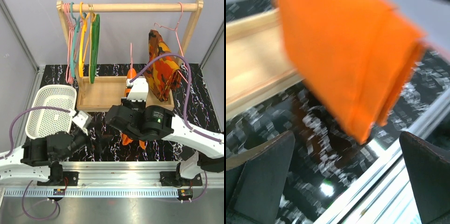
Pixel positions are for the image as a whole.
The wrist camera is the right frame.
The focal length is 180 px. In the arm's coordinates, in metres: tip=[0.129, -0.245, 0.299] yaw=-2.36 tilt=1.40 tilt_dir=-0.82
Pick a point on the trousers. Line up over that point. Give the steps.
Trousers: pixel (345, 60)
Where the gripper would land: (322, 188)
Error right in the image ≈ 0.004 m
Error up in the image ≈ 0.144 m
Image right, in the arm's axes = (cos(yaw), sin(yaw)) = (cos(-2.36), sin(-2.36)) = (-0.710, -0.704)
Image up, in the arm's axes = (-sin(yaw), cos(yaw)) = (0.704, -0.710)
Move = error right * image right + error up * image up = 0.004 * (-0.710, -0.704) + 0.144 * (0.704, -0.710) = (0.099, -0.105) m
New position = tip + move = (0.129, -0.245) + (0.099, -0.105) = (0.228, -0.350) m
Length of the move = sqrt(0.099^2 + (-0.105)^2) = 0.144 m
Lined up already (within 0.02 m)? 0.144 >= 0.02, so no
